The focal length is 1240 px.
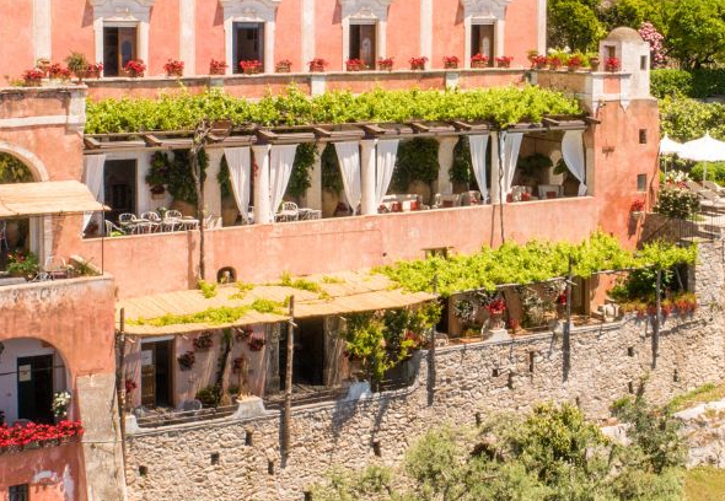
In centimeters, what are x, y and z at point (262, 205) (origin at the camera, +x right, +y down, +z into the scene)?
(-224, -100, 2763)

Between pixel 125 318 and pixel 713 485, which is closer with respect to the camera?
pixel 125 318

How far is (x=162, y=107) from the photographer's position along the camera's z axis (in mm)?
26313

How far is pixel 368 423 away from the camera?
25.5 meters

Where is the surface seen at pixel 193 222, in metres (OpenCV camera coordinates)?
(-3.63, -0.59, 26.59)

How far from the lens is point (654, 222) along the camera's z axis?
3260 centimetres

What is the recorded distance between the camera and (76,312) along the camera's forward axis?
22160 millimetres

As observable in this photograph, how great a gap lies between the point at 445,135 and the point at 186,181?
21.5 ft

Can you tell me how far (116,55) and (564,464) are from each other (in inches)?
520

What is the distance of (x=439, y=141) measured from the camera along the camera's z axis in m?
30.8

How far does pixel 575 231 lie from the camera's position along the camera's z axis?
104 feet

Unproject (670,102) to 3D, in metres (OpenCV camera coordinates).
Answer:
(9.16, -4.45, 37.58)

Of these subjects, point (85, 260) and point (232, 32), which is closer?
point (85, 260)

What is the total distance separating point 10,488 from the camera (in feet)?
71.4

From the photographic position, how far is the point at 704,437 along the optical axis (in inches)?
1150

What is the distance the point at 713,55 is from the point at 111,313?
24.3 meters

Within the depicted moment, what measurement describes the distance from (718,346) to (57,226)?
16.9m

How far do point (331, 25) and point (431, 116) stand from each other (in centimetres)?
356

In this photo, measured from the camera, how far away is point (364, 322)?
25.2 metres

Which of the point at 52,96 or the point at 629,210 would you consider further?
the point at 629,210

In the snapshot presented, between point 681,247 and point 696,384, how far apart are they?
333 cm
